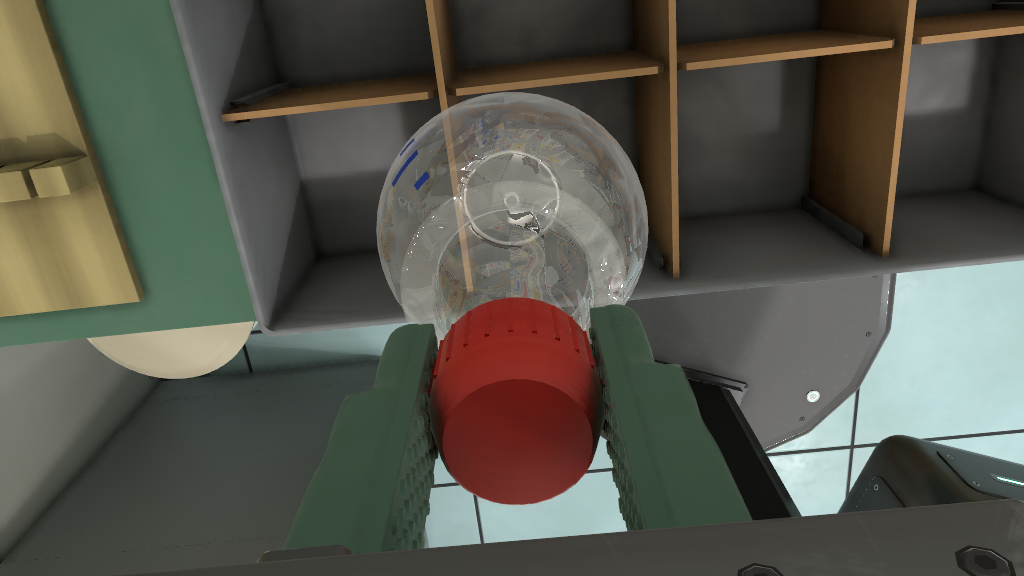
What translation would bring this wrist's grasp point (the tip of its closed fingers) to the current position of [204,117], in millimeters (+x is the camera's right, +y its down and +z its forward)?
(-132, -88, 135)

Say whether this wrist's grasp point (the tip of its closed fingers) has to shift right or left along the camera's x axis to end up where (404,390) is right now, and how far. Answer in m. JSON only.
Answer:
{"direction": "left", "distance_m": 0.021}

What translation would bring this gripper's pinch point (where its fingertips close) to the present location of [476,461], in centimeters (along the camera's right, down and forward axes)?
(-0.8, 1.8, -3.2)

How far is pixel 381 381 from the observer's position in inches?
5.39

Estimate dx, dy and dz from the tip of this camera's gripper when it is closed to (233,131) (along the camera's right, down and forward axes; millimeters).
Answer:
(-129, -87, 158)

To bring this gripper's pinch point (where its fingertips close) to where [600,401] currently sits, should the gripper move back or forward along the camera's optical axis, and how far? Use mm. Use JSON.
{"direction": "back", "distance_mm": 28}

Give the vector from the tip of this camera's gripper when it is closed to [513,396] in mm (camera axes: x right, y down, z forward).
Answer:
(-1, 4, -38)

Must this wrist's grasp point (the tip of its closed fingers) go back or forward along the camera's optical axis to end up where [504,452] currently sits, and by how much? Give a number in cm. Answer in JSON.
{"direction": "back", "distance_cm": 3.3}

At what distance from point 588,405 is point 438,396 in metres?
0.029

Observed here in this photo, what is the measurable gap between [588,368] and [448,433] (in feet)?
0.096

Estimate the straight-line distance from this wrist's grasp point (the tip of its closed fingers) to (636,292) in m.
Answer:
0.180

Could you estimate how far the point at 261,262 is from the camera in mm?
339

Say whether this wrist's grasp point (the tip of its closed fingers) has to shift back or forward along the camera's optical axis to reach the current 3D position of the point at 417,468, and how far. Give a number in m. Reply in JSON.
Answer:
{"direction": "back", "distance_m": 0.040}

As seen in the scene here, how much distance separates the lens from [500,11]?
37.7 centimetres

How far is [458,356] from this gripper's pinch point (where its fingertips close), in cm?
3.2

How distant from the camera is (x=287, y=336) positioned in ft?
4.410

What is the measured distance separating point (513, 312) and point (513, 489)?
3.5 centimetres

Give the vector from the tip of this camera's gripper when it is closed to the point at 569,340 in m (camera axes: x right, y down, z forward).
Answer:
(0.010, -0.005, -0.026)

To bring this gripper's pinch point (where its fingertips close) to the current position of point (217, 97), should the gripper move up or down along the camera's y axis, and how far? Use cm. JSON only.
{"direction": "up", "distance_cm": 9.9}

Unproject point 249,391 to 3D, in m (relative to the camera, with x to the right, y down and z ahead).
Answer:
(-0.491, 0.193, 1.301)
